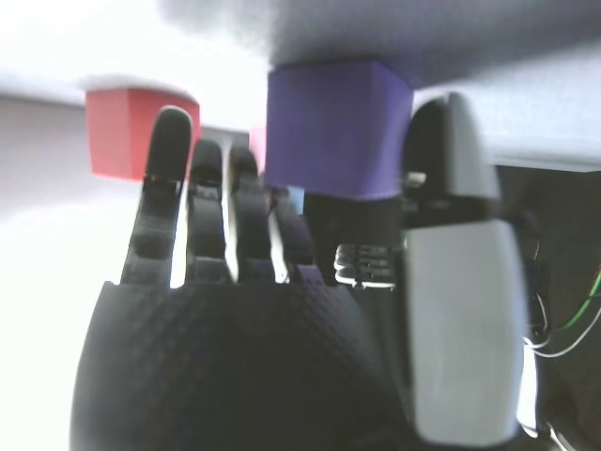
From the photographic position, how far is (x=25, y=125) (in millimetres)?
292

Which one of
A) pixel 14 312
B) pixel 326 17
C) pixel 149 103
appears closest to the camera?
pixel 326 17

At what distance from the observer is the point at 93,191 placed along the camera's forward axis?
0.357 meters

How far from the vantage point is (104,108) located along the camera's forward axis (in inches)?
7.70

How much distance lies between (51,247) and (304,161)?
1.202 ft

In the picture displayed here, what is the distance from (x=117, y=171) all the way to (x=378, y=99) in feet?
0.595

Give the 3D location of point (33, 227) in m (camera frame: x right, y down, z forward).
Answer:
(-0.297, -0.016, 0.315)

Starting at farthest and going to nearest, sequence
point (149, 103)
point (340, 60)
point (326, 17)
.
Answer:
point (149, 103) > point (340, 60) > point (326, 17)

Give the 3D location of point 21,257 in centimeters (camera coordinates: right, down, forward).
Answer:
(-30.8, 1.7, 31.1)

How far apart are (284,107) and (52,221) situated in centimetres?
35.2

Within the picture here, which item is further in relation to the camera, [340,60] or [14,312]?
[14,312]

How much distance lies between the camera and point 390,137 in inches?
4.32

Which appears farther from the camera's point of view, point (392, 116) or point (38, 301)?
point (38, 301)

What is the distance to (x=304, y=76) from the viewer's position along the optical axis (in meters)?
0.110

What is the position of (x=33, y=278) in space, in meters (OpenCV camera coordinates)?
(-0.306, 0.041, 0.325)

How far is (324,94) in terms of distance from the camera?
0.106 metres

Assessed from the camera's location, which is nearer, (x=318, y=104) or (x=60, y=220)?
(x=318, y=104)

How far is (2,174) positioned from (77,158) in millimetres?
73

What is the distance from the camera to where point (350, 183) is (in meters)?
0.106

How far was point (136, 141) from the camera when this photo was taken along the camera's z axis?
18.7 centimetres

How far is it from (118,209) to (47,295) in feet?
0.431

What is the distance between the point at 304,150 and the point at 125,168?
142 millimetres

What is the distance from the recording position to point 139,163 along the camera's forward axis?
191 mm
